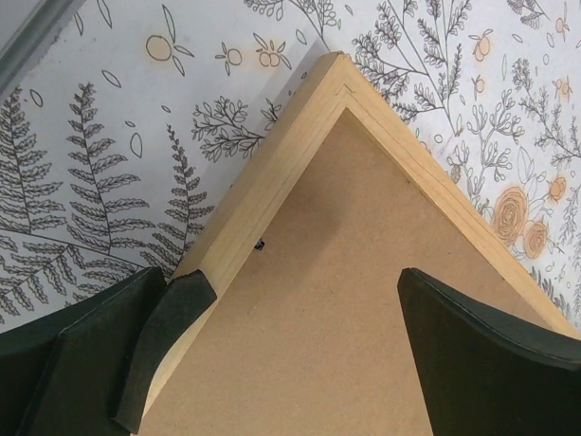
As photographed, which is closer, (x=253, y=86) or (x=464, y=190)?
(x=253, y=86)

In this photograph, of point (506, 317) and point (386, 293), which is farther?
point (386, 293)

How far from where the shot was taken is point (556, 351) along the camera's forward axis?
0.071m

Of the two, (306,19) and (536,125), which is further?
(536,125)

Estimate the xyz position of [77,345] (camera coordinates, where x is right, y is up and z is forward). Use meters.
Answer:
(-0.044, -0.026, 0.084)

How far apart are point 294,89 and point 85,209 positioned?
0.297ft

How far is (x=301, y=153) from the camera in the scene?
0.155 m

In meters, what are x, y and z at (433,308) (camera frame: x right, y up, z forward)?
(0.041, -0.026, 0.115)

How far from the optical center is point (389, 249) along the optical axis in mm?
193

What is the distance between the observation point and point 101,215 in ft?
0.452

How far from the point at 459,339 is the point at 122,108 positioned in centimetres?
12.2

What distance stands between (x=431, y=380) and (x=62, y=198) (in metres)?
0.127

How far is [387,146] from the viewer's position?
173mm

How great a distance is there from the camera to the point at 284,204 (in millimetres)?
163

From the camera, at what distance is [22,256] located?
12.8 centimetres

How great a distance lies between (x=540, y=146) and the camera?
263 millimetres

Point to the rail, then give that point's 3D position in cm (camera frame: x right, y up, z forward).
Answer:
(265, 194), at (-0.9, 0.9, 15.1)

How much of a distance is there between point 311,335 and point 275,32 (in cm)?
12.8
